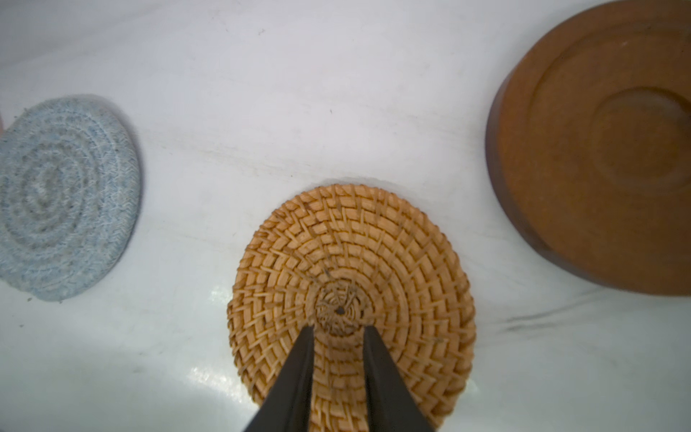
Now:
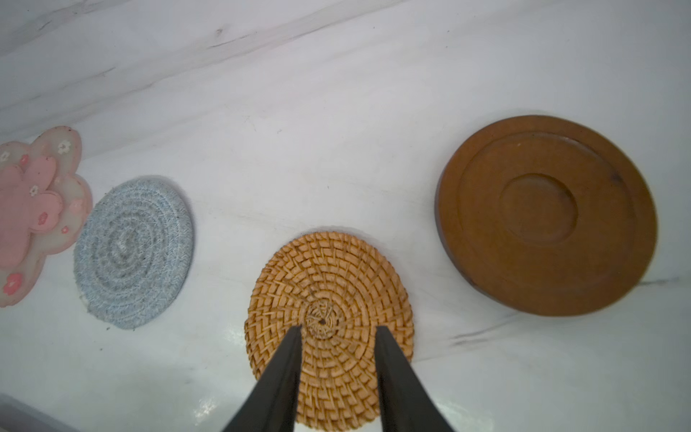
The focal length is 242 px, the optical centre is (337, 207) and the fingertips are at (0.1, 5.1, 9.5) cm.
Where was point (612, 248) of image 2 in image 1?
out of view
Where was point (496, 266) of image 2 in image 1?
[579, 222]
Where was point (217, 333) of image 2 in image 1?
[176, 309]
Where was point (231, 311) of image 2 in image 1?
[194, 279]
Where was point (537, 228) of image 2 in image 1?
[643, 168]
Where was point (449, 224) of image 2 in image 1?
[513, 162]
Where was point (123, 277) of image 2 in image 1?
[43, 231]
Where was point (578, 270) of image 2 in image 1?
out of view
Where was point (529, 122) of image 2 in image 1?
[645, 7]
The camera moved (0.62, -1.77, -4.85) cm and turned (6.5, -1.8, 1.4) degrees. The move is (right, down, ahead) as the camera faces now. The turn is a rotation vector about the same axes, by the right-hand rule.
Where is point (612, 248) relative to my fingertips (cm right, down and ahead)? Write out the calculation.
Same point in image 1: out of view, so can't triangulate
Depth by eye ≈ 13.0 cm
Right of the camera = (x - centre x) * depth / focal length = (612 - 337) * 13.0 / 242 = 14.8 cm
Down from the camera = (y - centre y) * depth / focal length = (248 - 207) * 13.0 / 242 = 2.2 cm
Offset = (right, down, depth) - fingertips = (14.8, 2.2, 13.0) - (0.1, 5.1, 9.5) = (14.7, -2.9, 3.5) cm
Would the fingertips close on that exact spot? no
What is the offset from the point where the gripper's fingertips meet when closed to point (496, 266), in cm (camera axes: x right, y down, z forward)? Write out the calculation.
Same point in image 1: (579, 222)
Lens distortion: small
With the camera's turn undone = (579, 222) rotated by (-6.5, 1.8, -1.4) degrees = (599, 245)
Parallax in x = 599 - 496 = 103 px
Pixels from centre = 599 - 337 = 262 px
Depth = (focal length * move right - pixels from centre * move ahead) / parallax = (242 * 0.62 - 262 * (-4.85)) / 103 = (150.04 - (-1270.7)) / 103 = 1420.74 / 103 = 13.8 cm
Right of the camera ≈ 9.1 cm
Down from the camera ≈ 3.2 cm
Offset = (right, down, depth) - fingertips = (9.1, 3.2, 13.8) - (0.1, 5.1, 9.5) = (9.0, -1.9, 4.3) cm
Would the fingertips close on that exact spot? no
